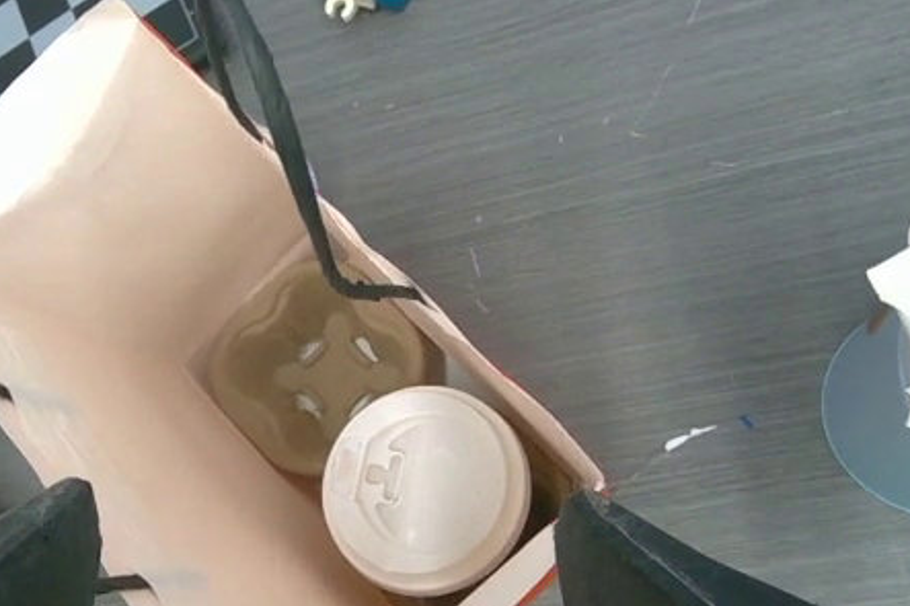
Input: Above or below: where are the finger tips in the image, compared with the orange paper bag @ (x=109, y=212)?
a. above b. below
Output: b
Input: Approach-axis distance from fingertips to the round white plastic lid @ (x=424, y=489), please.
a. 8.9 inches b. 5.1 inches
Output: b
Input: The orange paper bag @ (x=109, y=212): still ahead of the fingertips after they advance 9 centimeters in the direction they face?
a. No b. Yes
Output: b
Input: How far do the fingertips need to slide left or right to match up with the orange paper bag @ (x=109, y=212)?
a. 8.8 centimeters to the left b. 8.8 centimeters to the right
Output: a
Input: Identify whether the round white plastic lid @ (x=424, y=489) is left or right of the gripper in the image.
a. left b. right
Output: b
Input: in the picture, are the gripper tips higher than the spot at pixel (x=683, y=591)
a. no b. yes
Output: b
